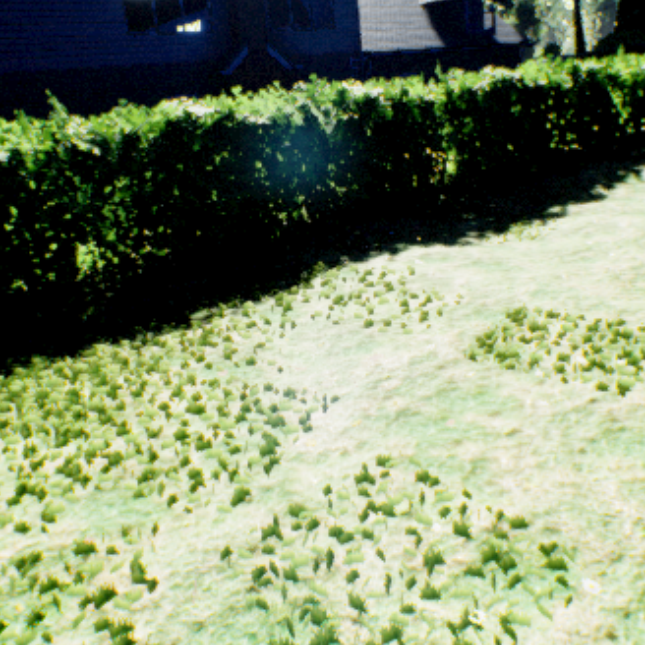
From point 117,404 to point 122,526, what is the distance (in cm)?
171

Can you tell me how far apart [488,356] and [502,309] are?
1281 millimetres

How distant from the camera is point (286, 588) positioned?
3.30 metres

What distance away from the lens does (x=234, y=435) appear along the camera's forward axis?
4751 millimetres

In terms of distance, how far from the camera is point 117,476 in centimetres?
441

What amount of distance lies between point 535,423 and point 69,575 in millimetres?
3052

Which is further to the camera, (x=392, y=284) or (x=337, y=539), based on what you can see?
(x=392, y=284)

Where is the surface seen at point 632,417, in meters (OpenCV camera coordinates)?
(2.09, 0.62, 4.39)

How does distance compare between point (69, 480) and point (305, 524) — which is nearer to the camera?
point (305, 524)

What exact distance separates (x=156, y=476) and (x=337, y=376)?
178 centimetres

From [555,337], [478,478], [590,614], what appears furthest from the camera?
[555,337]

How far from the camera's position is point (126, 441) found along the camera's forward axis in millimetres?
4793

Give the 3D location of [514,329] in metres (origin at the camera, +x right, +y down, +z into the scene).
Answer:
(1.80, 0.03, 6.00)

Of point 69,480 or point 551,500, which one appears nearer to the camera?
point 551,500

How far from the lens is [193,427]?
492 centimetres

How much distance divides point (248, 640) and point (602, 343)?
3.92m

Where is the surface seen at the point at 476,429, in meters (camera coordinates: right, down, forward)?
(1.06, 0.71, 4.47)

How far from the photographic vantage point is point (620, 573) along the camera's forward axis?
3183 millimetres

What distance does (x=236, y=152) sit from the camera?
8.88m

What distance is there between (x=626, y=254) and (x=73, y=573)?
7.64 meters

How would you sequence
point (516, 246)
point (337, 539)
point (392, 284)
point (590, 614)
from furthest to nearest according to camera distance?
point (516, 246)
point (392, 284)
point (337, 539)
point (590, 614)

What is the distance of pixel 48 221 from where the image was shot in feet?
25.5

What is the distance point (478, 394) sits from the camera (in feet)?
16.1
